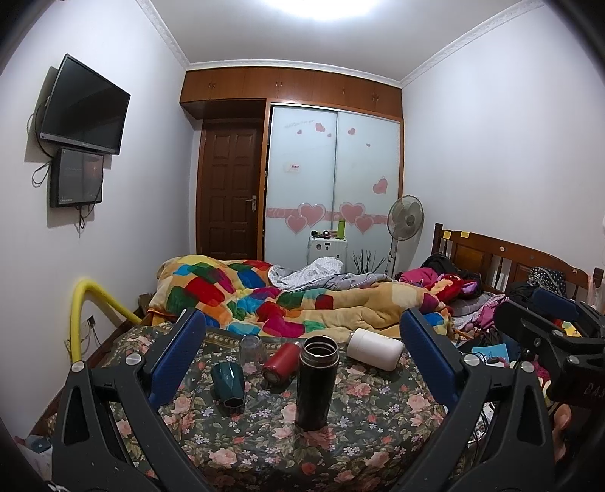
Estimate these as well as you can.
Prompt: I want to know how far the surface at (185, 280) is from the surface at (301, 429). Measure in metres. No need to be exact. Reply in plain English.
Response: distance from the surface at (185, 280) to the surface at (301, 429) is roughly 0.8 m

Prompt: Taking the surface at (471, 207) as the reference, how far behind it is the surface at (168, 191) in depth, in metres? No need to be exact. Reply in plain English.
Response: Subtracting the depth of the surface at (471, 207) from that of the surface at (168, 191) gives 0.8 m.

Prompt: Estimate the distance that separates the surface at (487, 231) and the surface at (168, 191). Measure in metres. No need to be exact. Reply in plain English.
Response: The surface at (168, 191) lies at a distance from the surface at (487, 231) of about 2.9 m.

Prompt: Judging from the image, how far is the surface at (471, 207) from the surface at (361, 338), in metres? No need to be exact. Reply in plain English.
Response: The Euclidean distance from the surface at (471, 207) to the surface at (361, 338) measures 1.5 m.

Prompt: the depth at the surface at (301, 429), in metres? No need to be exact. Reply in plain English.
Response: From the viewpoint of this photo, the surface at (301, 429) is 0.3 m away.

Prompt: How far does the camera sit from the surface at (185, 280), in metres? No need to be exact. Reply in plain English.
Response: The camera is separated from the surface at (185, 280) by 0.9 m.

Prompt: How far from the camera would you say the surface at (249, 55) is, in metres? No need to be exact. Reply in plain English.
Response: As far as I can tell, the surface at (249, 55) is 1.8 m from the camera.

